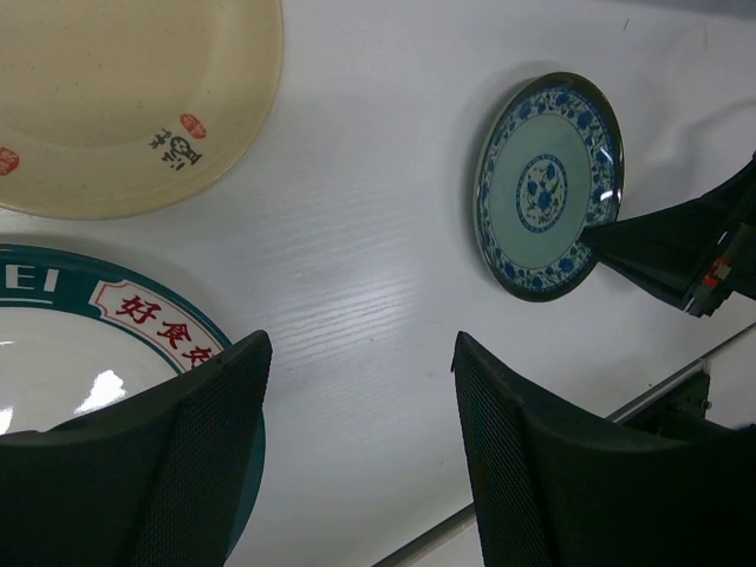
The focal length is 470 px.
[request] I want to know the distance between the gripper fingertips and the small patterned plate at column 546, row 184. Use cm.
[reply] It's 23.1 centimeters.
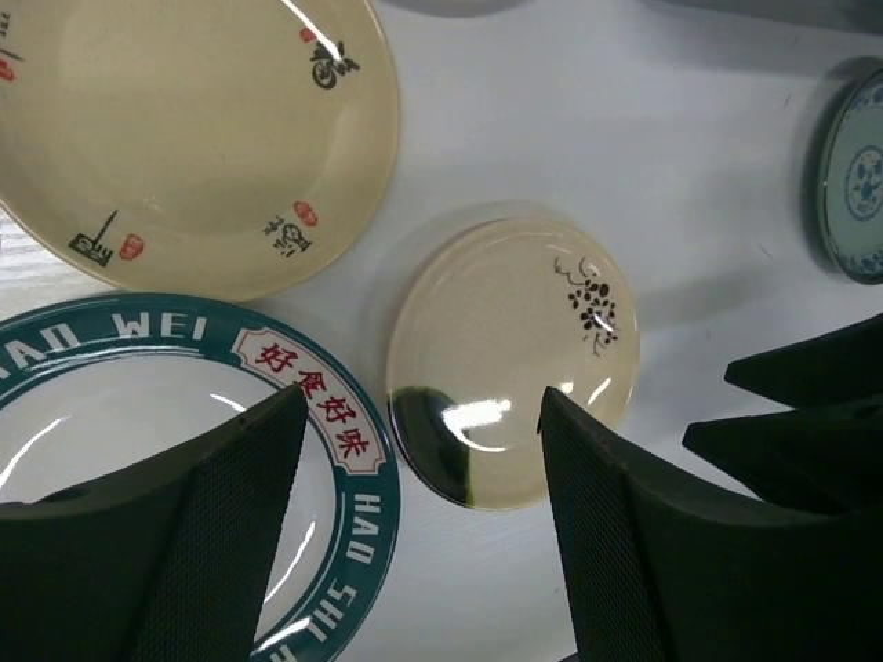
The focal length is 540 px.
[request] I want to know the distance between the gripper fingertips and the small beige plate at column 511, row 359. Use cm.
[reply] It's 14.5 centimeters.
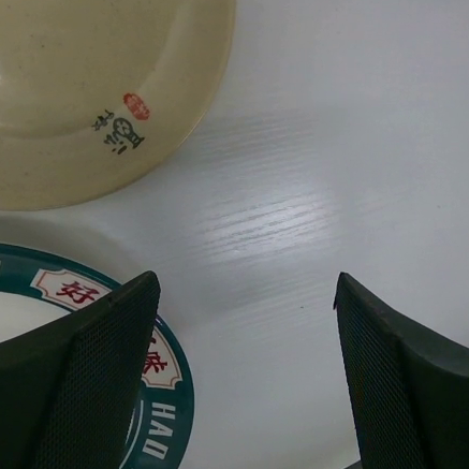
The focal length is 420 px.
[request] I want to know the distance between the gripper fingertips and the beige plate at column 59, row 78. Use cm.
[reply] It's 10.1 centimeters.
